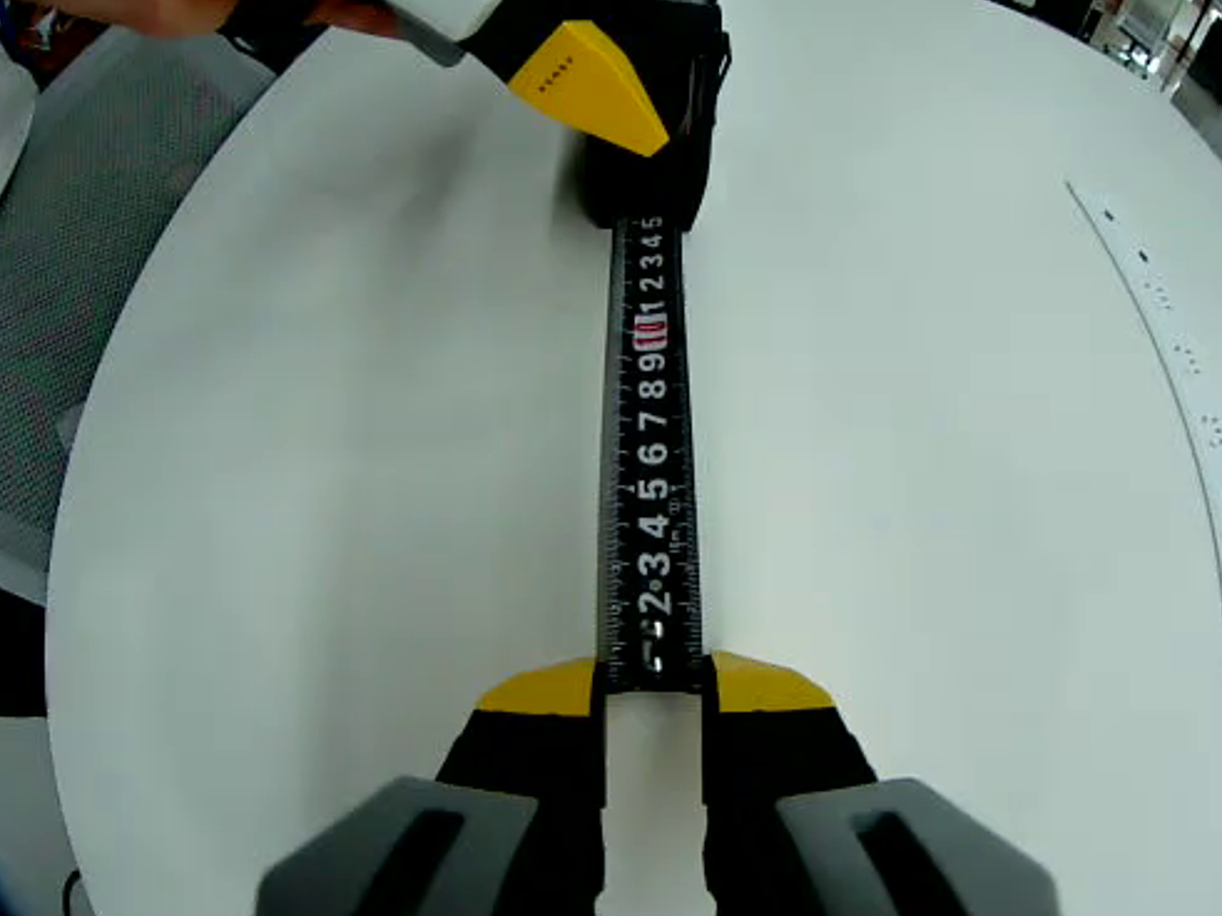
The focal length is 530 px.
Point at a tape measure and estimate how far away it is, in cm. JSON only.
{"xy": [648, 653], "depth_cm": 11.3}
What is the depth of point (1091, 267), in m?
0.20
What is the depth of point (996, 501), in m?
0.15
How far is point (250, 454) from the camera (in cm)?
14.8
